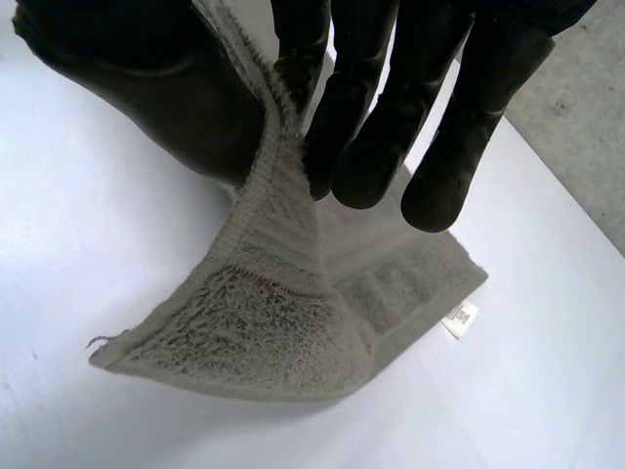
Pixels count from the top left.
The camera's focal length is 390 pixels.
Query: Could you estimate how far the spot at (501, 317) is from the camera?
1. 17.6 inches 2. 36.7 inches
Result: 1
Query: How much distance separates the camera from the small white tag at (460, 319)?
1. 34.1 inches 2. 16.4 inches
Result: 2
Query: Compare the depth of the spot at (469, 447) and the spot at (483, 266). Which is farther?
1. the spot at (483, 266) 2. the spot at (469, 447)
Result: 1
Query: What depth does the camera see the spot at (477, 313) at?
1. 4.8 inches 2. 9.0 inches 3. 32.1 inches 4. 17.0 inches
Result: 4
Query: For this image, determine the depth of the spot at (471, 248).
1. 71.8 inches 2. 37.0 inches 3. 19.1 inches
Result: 3
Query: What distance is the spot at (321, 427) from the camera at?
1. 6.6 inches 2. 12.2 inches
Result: 2
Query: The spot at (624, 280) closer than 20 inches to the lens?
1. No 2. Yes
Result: 1
